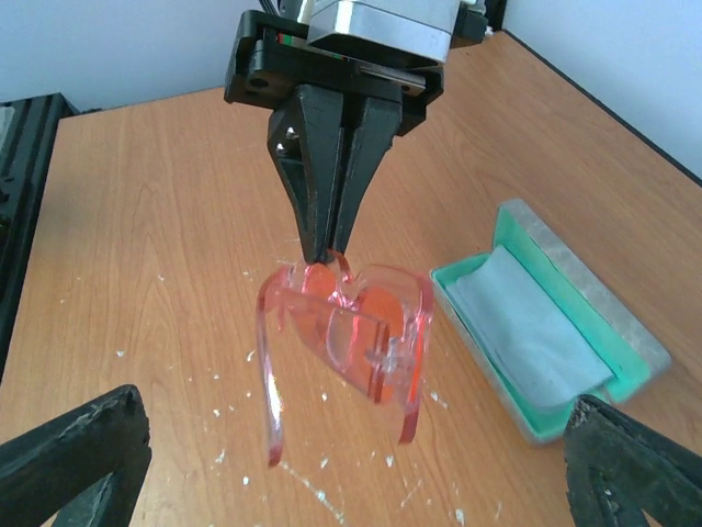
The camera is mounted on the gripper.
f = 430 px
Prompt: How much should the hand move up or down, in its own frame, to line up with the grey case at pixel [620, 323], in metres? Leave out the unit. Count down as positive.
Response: 0.086

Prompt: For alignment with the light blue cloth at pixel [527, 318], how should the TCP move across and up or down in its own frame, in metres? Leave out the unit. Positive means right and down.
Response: (0.141, 0.132)

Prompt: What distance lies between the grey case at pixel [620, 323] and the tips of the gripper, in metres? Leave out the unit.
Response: 0.243

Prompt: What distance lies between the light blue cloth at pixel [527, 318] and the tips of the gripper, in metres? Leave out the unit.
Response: 0.295

